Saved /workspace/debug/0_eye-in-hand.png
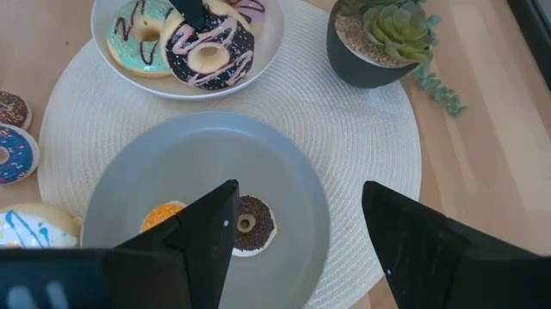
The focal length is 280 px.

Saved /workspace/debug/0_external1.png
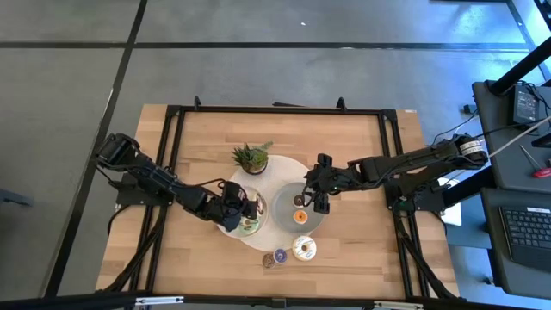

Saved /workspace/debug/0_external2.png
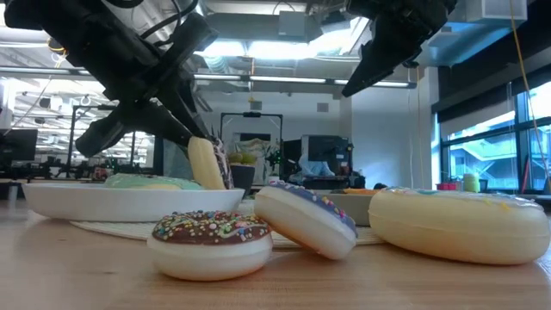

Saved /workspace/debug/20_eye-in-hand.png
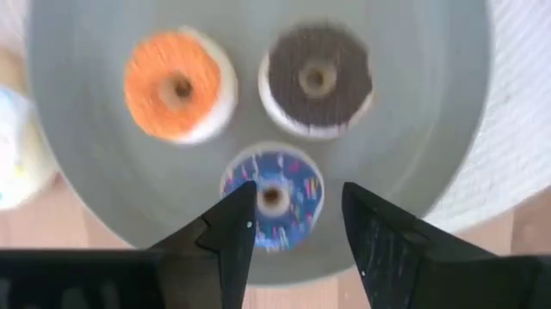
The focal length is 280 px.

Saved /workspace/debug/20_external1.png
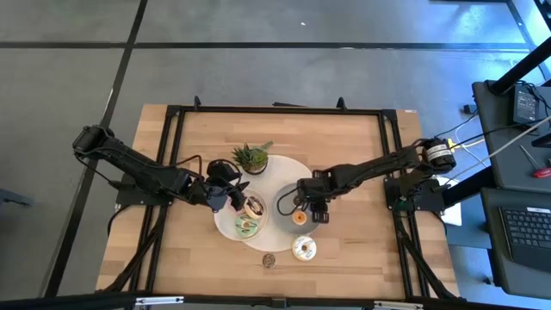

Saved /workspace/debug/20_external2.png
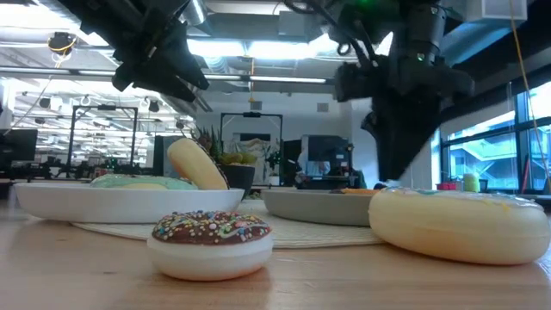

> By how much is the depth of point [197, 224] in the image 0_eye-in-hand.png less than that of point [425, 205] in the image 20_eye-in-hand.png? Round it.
0.06 meters
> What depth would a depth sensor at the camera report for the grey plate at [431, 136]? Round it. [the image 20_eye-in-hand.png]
0.13 meters
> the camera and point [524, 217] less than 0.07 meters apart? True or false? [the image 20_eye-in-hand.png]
false
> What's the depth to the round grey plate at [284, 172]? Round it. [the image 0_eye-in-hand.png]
0.27 meters
